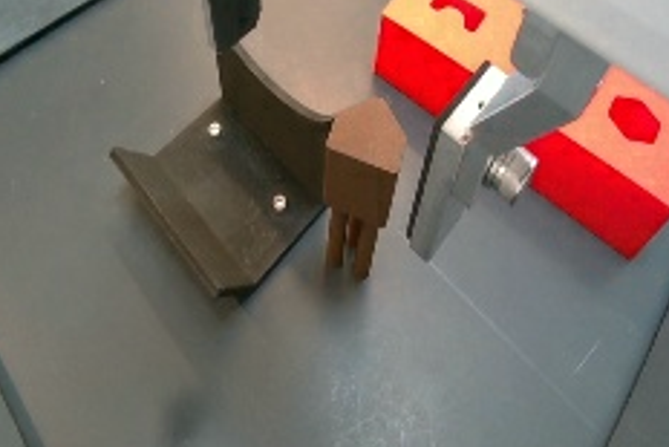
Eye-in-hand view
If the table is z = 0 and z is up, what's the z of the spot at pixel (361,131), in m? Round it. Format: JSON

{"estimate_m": 0.10}

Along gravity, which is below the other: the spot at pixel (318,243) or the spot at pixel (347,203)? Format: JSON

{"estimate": "spot at pixel (318,243)"}

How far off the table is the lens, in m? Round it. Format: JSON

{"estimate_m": 0.28}

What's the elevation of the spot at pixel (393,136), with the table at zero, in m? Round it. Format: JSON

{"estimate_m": 0.10}

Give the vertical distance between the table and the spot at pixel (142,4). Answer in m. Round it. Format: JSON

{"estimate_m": 0.00}

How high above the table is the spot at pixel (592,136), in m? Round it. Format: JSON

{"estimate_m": 0.05}

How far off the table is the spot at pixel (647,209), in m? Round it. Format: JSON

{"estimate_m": 0.04}

